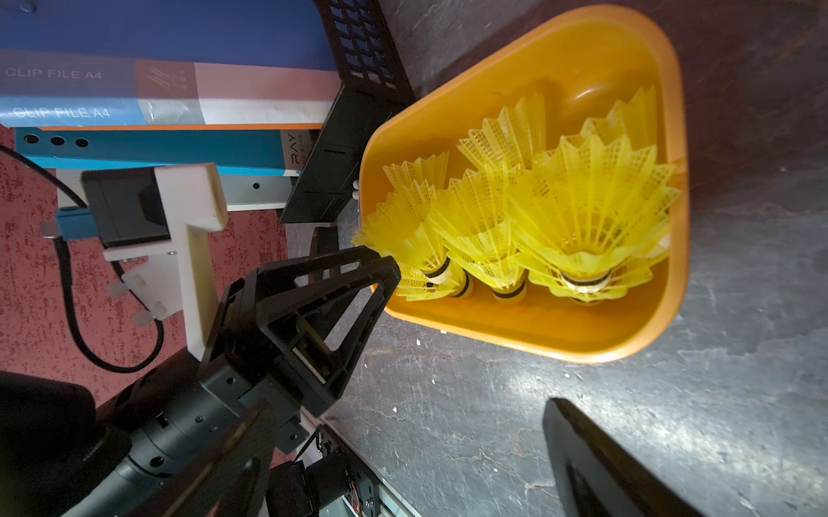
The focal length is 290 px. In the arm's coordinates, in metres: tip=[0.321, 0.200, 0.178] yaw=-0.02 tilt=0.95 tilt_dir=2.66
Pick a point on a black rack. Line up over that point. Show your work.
Black rack: at (375, 92)
Going straight down, the gripper lands at: (560, 340)
Error right in the image ≈ -0.185 m
Error up in the image ≈ 0.178 m
Image right, in the arm's axes = (cos(yaw), sin(yaw)) = (cos(-0.02), sin(-0.02)) = (1.000, -0.020)
Image up, in the arm's axes = (-sin(yaw), cos(yaw)) = (0.020, 1.000)
Move = error right × image right + error up × image up = -0.185 × (1.000, -0.020) + 0.178 × (0.020, 1.000) = (-0.181, 0.182) m
New position = tip + move = (0.321, 0.200) + (-0.181, 0.182) = (0.140, 0.382) m
Distance to move = √((-0.181)² + 0.182²) = 0.257 m
Lined up before the move (within 0.02 m)? 0.257 ≥ 0.02, so no
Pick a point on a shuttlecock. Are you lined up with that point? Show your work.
Shuttlecock: at (510, 138)
Going straight down, the gripper lands at: (560, 340)
Error right in the image ≈ -0.041 m
Error up in the image ≈ 0.110 m
Image right, in the arm's axes = (cos(yaw), sin(yaw)) = (cos(-0.02), sin(-0.02)) = (1.000, -0.020)
Image up, in the arm's axes = (-sin(yaw), cos(yaw)) = (0.020, 1.000)
Move = error right × image right + error up × image up = -0.041 × (1.000, -0.020) + 0.110 × (0.020, 1.000) = (-0.039, 0.111) m
New position = tip + move = (0.321, 0.200) + (-0.039, 0.111) = (0.282, 0.311) m
Distance to move = √((-0.039)² + 0.111²) = 0.118 m
Lined up (within 0.02 m)? 0.118 ≥ 0.02, so no
